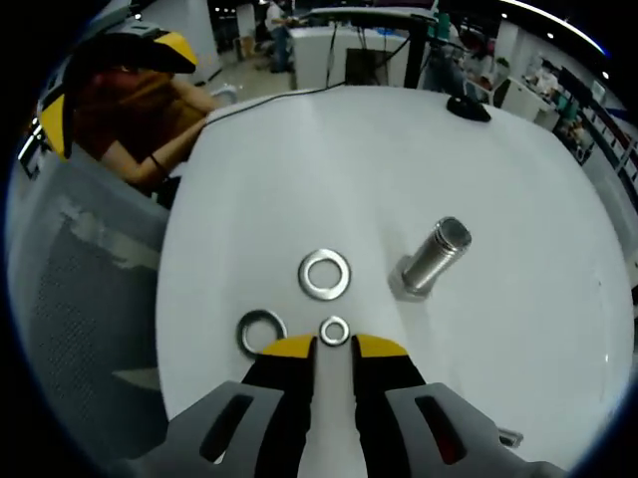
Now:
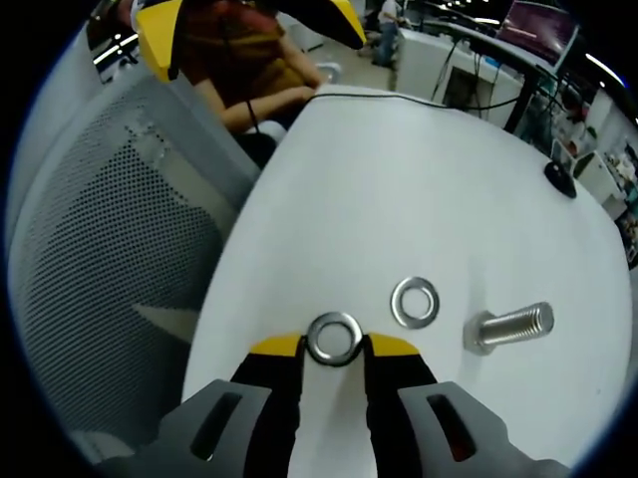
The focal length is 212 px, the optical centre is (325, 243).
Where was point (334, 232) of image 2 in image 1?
[235, 239]
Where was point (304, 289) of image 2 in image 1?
[223, 297]
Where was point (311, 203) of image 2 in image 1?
[212, 222]
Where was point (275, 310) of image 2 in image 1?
[207, 324]
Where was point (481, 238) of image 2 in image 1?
[382, 191]
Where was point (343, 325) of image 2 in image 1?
[264, 317]
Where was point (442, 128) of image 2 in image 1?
[325, 109]
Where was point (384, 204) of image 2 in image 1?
[274, 198]
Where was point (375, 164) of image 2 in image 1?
[261, 167]
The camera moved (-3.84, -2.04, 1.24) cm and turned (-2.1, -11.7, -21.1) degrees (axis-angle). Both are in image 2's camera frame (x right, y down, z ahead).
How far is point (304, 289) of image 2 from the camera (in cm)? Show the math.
Same point in image 1: (223, 297)
Lens distortion: too large to triangulate
Depth ~ 13.8 cm
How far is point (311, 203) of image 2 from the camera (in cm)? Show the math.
Same point in image 1: (212, 222)
Lens distortion: too large to triangulate
Depth ~ 17.0 cm
